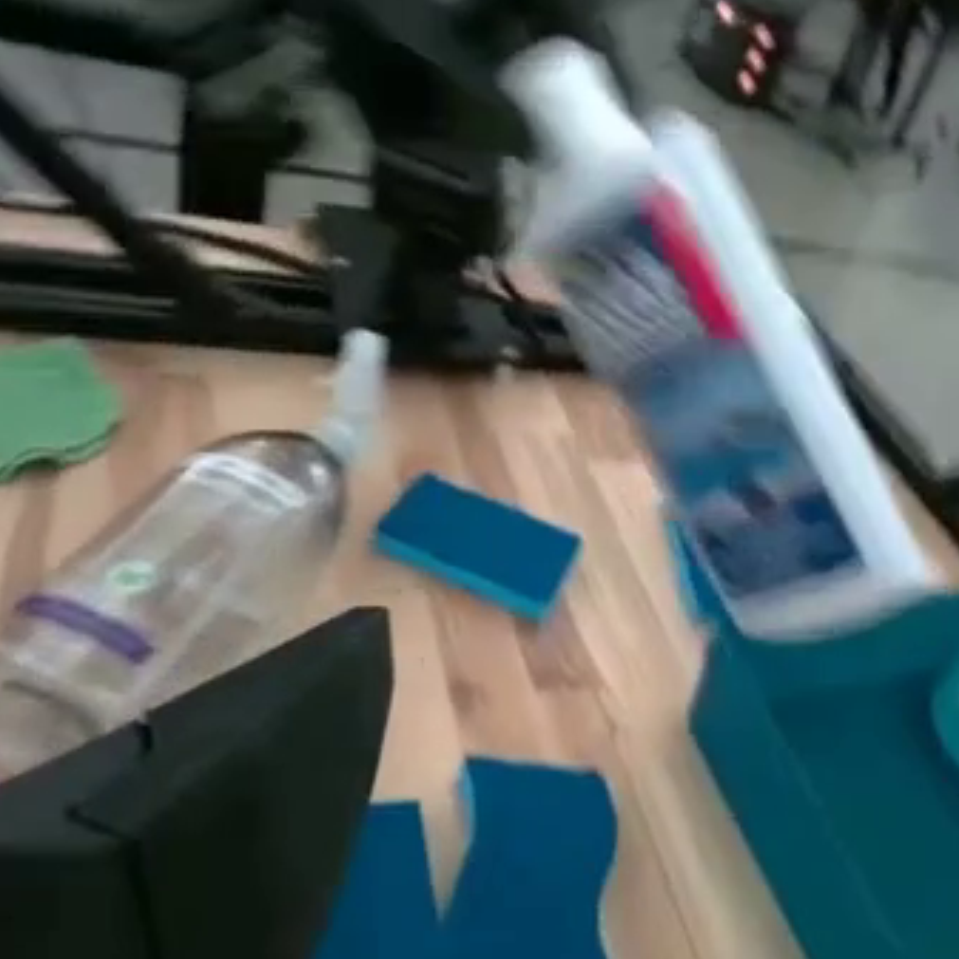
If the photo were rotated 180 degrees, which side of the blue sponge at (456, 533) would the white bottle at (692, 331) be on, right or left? Left
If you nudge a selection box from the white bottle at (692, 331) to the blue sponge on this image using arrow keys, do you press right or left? Left
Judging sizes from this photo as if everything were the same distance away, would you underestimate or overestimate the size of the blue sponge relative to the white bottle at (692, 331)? Underestimate
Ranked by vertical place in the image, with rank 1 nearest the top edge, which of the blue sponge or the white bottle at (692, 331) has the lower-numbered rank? The white bottle
